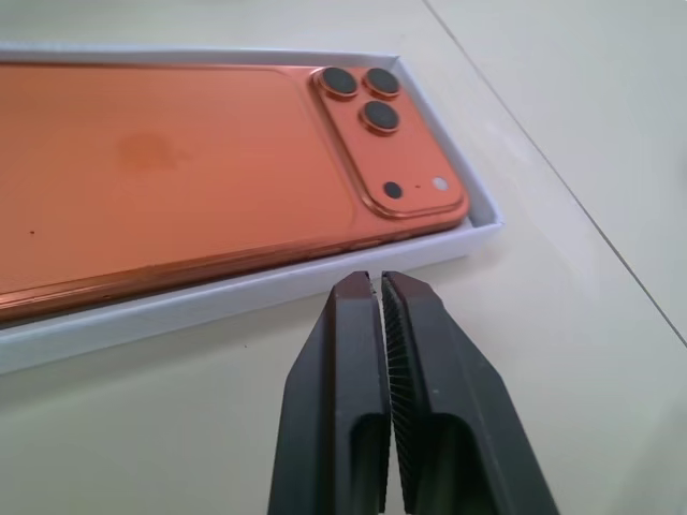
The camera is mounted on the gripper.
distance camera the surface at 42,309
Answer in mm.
99 mm
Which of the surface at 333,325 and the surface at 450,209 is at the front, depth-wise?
the surface at 333,325
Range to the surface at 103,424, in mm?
104 mm
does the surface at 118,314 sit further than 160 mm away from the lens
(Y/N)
N
